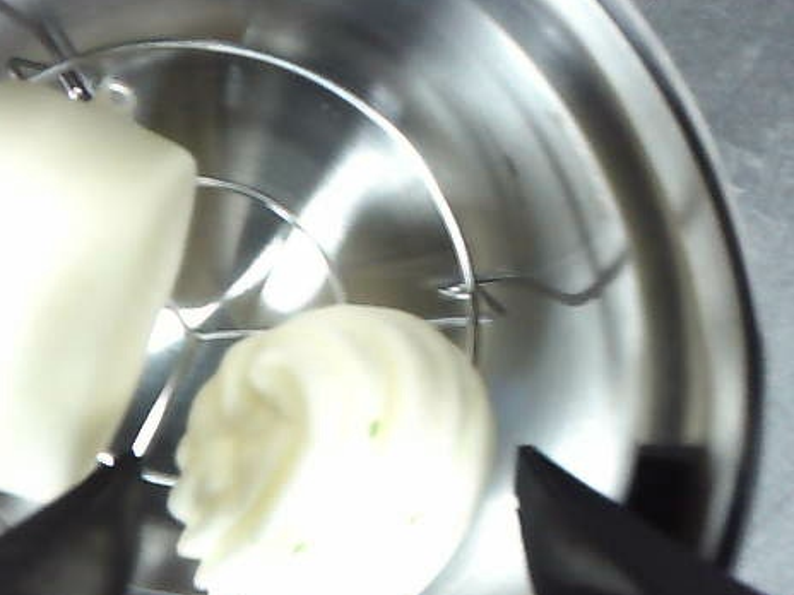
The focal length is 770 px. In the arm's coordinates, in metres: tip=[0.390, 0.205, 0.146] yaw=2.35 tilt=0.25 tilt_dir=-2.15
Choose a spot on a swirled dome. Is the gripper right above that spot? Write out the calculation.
Swirled dome: at (332, 464)
Where the gripper would land: (334, 475)
Gap right in the picture ≈ 0.000 m
Gap up in the picture ≈ 0.004 m
Picture right, in the arm's axes = (cos(yaw), sin(yaw)) = (cos(2.35), sin(2.35)) = (-0.703, 0.711)
Picture up, in the arm's axes = (-sin(yaw), cos(yaw)) = (-0.711, -0.703)
Move = gap right × picture right + gap up × picture up = 0.000 × (-0.703, 0.711) + 0.004 × (-0.711, -0.703) = (-0.003, -0.003) m
Goal = tip + move = (0.390, 0.205) + (-0.003, -0.003) = (0.387, 0.202) m
Length of the move = √((-0.003)² + (-0.003)²) = 0.004 m
Lined up (within 0.02 m)? 0.004 < 0.02, so yes
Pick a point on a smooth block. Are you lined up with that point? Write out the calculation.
Smooth block: at (16, 303)
Where the gripper would land: (334, 475)
Gap right in the picture ≈ -0.041 m
Gap up in the picture ≈ 0.029 m
Picture right, in the arm's axes = (cos(yaw), sin(yaw)) = (cos(2.35), sin(2.35)) = (-0.703, 0.711)
Picture up, in the arm's axes = (-sin(yaw), cos(yaw)) = (-0.711, -0.703)
Move = gap right × picture right + gap up × picture up = -0.041 × (-0.703, 0.711) + 0.029 × (-0.711, -0.703) = (0.008, -0.050) m
Goal = tip + move = (0.390, 0.205) + (0.008, -0.050) = (0.398, 0.155) m
Length of the move = √(0.008² + (-0.050)²) = 0.051 m
Lined up (within 0.02 m)? 0.051 ≥ 0.02, so no
